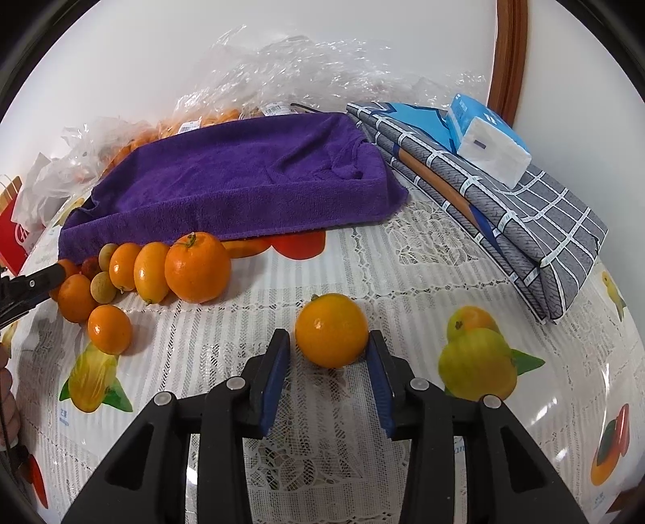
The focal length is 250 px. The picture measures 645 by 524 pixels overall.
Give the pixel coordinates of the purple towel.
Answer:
(242, 181)

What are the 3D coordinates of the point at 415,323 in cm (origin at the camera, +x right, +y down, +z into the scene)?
(5.0, 2.8, 13.3)

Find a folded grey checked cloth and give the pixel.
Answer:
[524,218]

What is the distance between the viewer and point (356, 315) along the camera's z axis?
0.359ft

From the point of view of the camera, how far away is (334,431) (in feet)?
0.311

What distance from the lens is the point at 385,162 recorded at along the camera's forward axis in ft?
0.639

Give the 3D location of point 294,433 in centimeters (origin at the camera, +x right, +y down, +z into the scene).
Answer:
(-1.5, 7.1, 9.4)

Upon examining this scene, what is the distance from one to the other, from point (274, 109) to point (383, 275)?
1.060ft

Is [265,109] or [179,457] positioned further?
[265,109]

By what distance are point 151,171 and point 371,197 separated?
31.3 cm

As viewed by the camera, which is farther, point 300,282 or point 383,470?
point 300,282

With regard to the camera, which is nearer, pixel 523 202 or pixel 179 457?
pixel 179 457

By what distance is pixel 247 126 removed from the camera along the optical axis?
283mm

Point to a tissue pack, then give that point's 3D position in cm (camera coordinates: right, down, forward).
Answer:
[488,141], at (17.4, -14.3, 19.8)

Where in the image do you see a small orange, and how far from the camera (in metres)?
[331,331], 0.102 metres

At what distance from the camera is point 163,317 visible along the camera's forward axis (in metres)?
0.133

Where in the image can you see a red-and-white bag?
(12, 234)

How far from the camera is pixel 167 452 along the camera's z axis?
43 millimetres

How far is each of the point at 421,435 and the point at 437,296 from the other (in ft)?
0.344

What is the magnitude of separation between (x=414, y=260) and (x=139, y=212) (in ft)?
0.686

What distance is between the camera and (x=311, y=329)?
104 mm

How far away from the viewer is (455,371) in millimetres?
112
